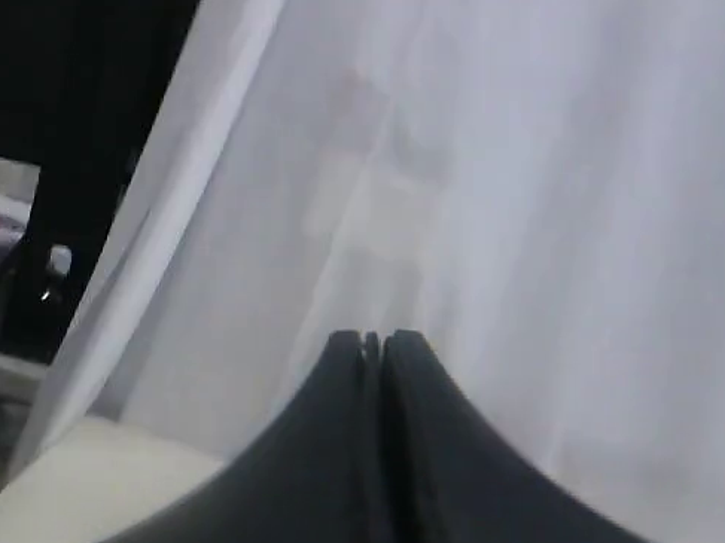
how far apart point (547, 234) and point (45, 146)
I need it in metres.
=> 0.510 m
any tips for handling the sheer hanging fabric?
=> pinch it gently by a loose fold and move slowly so it doesn't snag or tear.
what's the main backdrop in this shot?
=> a pale, sheer hanging cloth
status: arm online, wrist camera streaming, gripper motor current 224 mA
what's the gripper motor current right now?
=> the gripper motor current is 224 mA.
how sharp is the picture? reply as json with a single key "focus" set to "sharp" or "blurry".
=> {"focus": "blurry"}
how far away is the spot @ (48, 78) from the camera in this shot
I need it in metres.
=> 0.785 m
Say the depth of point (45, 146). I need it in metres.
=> 0.759 m
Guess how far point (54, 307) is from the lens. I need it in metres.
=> 0.788 m
